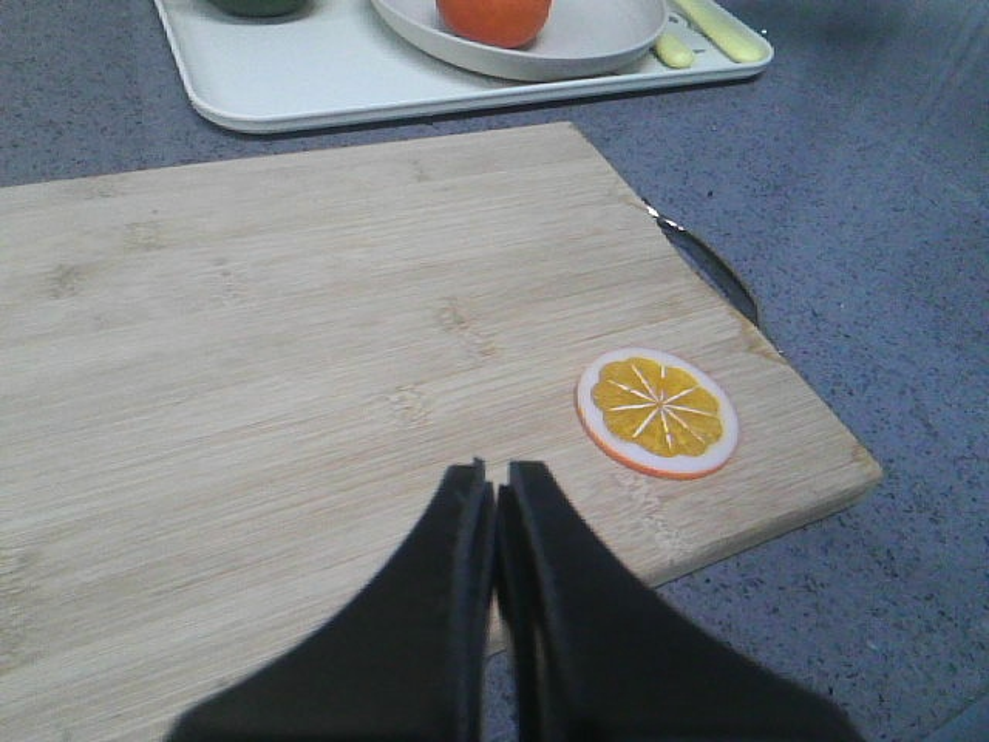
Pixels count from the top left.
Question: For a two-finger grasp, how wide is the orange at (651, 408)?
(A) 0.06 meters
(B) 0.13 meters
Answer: (A) 0.06 meters

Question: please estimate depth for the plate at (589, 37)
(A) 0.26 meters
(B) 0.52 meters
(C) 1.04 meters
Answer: (B) 0.52 meters

